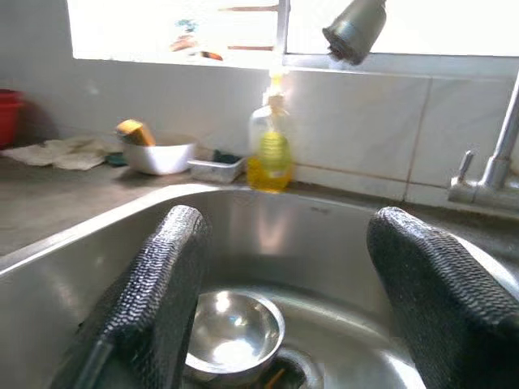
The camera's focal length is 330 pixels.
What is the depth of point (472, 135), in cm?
46.1
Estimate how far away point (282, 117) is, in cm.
50.8
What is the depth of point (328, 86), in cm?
51.7
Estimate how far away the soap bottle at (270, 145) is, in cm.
50.9
